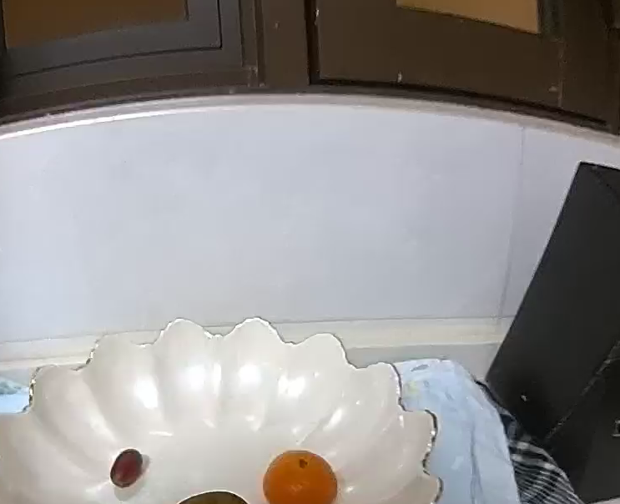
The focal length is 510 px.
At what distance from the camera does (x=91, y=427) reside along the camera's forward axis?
34.6 cm

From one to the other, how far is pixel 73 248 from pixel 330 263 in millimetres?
216

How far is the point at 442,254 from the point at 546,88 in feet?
0.759

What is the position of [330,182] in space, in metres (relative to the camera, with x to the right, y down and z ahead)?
(0.018, -0.057, 0.420)

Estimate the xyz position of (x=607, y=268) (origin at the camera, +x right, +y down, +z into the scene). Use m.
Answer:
(0.196, -0.003, 0.301)

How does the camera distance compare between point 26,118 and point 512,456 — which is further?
point 26,118

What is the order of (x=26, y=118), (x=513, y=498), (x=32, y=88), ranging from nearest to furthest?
1. (x=513, y=498)
2. (x=26, y=118)
3. (x=32, y=88)

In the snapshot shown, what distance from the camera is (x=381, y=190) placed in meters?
0.429

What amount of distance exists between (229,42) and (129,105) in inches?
5.94

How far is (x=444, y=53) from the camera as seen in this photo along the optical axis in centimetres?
46.6

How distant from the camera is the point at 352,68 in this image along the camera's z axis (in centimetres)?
45.6

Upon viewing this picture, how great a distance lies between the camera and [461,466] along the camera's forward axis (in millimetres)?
349

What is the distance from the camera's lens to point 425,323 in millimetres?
474

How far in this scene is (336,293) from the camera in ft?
1.484

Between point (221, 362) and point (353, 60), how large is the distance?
29.7cm

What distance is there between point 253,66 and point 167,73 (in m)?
0.088

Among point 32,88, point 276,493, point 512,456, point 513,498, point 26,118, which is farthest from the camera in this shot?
point 32,88

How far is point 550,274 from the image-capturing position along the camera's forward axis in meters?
0.370

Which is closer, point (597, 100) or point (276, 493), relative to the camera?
point (276, 493)

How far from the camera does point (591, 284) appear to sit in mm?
319

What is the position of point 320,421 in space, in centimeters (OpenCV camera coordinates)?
(0.9, 12.5, 37.0)

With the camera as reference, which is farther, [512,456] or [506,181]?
[506,181]

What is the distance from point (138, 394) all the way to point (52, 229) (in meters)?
0.156
